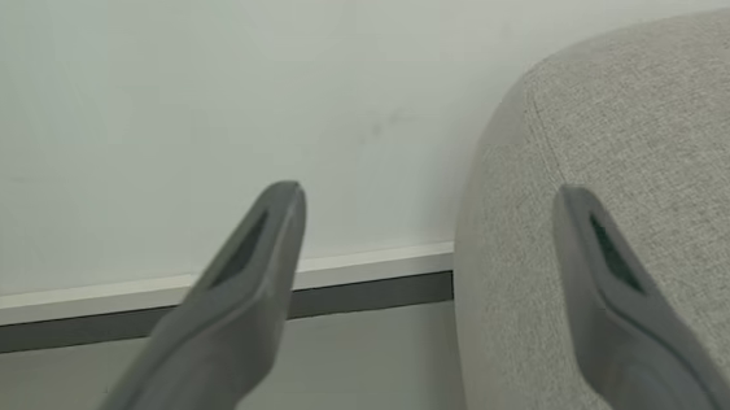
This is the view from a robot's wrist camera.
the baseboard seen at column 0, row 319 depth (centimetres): 62
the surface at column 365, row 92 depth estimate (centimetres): 49
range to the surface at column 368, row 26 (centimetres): 45
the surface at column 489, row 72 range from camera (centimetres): 48
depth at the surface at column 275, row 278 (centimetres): 9
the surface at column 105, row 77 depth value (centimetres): 48
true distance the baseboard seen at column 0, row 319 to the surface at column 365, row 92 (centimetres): 40
